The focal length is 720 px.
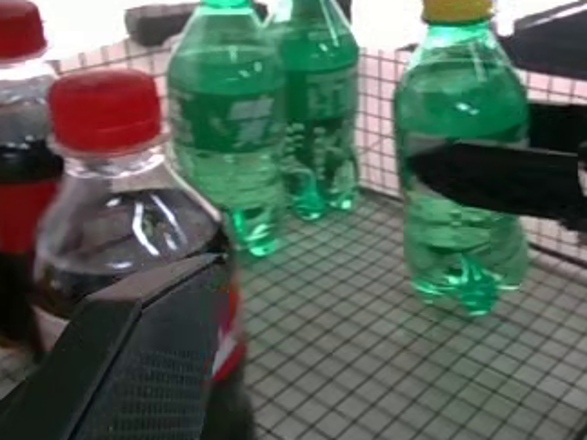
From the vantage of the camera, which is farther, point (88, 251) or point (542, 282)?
point (542, 282)

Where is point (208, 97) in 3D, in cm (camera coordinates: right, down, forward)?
(-4.1, -6.1, 36.6)

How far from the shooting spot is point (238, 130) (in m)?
0.372

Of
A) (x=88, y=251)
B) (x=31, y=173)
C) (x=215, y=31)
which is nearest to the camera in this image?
(x=88, y=251)

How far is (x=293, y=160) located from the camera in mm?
431

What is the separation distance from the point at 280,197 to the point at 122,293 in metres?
0.323

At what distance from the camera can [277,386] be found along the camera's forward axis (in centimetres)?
33.2

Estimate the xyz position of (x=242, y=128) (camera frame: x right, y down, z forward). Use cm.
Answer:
(-2.5, -4.7, 37.3)

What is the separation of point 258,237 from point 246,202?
0.081ft

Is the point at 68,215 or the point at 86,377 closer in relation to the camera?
the point at 86,377

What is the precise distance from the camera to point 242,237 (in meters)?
0.401

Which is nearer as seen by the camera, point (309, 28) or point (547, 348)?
point (547, 348)

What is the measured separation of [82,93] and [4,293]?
144 mm

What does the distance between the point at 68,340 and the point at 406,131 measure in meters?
0.253

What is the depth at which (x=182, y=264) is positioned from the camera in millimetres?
102

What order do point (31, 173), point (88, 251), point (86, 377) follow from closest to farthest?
point (86, 377), point (88, 251), point (31, 173)

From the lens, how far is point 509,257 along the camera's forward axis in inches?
13.41

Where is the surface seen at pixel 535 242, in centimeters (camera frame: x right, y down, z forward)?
(14.7, 1.4, 42.3)

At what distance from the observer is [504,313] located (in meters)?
0.369

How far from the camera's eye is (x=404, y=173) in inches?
12.92

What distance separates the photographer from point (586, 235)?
285mm

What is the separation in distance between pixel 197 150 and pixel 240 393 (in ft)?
0.525

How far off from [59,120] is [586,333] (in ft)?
0.875
